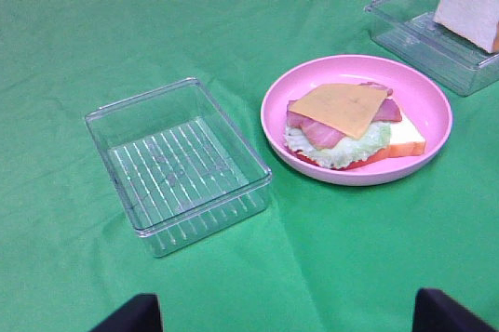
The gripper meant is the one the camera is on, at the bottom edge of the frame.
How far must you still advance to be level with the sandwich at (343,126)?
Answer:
About 37.0 centimetres, forward only.
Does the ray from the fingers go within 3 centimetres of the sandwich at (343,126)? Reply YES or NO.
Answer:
NO.
